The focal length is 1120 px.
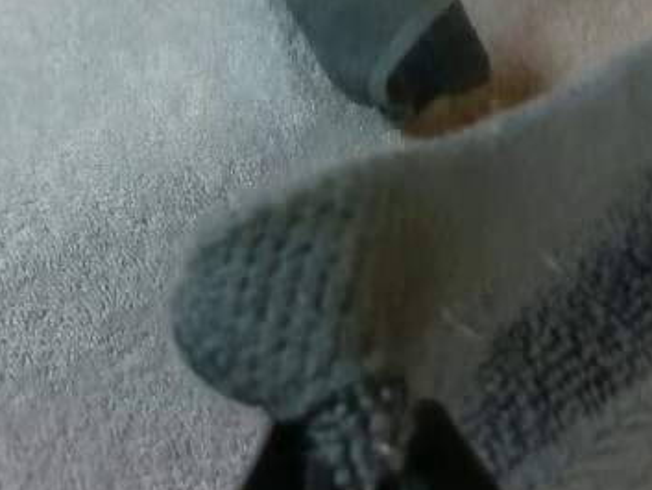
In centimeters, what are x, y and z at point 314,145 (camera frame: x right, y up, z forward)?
(-0.4, 4.0, 45.2)

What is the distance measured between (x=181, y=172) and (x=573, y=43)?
18.1 cm

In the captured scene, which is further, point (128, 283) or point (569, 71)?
point (569, 71)

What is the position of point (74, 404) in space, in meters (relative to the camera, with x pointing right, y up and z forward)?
(-0.090, -0.057, 0.403)

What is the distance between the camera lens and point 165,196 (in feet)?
1.425

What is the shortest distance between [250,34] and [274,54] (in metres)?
0.013

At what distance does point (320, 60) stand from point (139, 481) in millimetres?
180

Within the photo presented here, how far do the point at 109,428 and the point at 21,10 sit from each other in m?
0.174

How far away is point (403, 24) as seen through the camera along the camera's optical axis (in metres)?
0.424

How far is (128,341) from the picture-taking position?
41.4cm

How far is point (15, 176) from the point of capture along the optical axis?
428mm

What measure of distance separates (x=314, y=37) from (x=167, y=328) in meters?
0.132

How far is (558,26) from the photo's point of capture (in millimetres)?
491

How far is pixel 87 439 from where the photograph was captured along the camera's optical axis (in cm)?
40.0

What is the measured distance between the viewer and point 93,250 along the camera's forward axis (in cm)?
42.3

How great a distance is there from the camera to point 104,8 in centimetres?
45.8

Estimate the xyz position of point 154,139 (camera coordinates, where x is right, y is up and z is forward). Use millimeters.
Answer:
(-68, 42, 442)

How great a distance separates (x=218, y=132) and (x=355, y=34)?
0.220 ft

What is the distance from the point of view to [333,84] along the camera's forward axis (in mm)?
458
